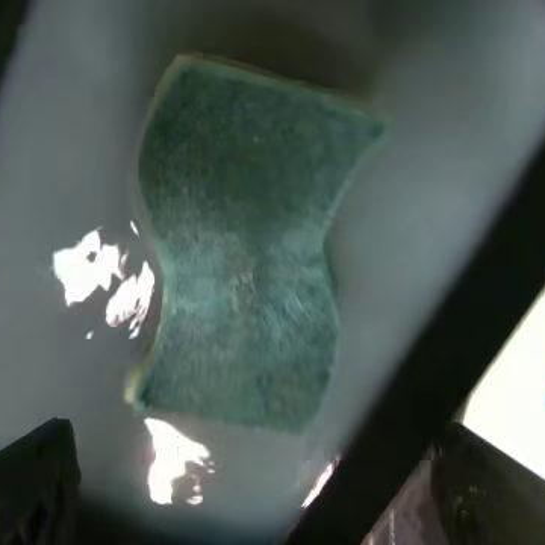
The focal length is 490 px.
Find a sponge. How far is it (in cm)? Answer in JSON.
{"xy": [256, 141], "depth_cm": 14.6}
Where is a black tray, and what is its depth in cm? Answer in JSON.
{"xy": [529, 106], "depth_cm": 17.4}
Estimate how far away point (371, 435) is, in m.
0.21
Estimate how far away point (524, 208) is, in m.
0.18
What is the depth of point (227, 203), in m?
0.15
